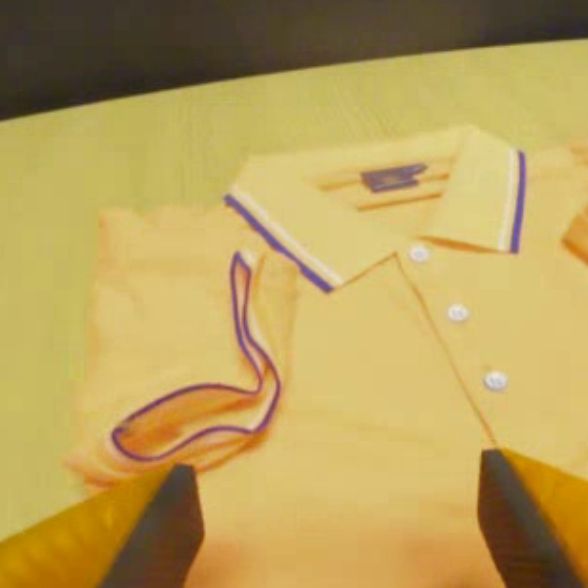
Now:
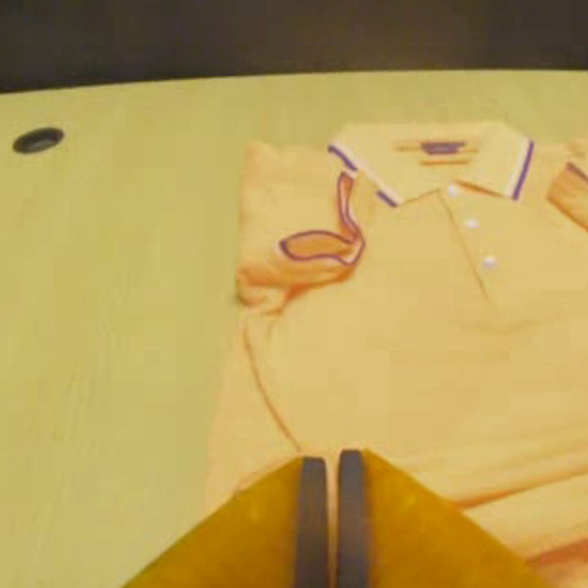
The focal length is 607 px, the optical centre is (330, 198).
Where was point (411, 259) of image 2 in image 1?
[363, 401]
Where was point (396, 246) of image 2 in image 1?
[335, 377]
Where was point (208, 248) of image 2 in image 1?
[45, 391]
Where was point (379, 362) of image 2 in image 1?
out of view
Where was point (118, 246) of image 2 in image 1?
out of view
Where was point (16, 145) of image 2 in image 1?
out of view
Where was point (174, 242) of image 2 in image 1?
out of view
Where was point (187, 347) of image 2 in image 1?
out of view
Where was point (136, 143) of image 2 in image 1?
out of view
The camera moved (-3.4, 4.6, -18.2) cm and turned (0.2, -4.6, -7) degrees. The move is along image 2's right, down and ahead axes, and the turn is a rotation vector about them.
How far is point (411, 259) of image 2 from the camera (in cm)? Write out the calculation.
In image 1: (363, 401)
Lens distortion: too large to triangulate
Estimated depth: about 42.1 cm
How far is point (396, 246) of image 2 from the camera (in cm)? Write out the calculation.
In image 1: (335, 377)
Lens distortion: too large to triangulate
Estimated depth: about 43.4 cm
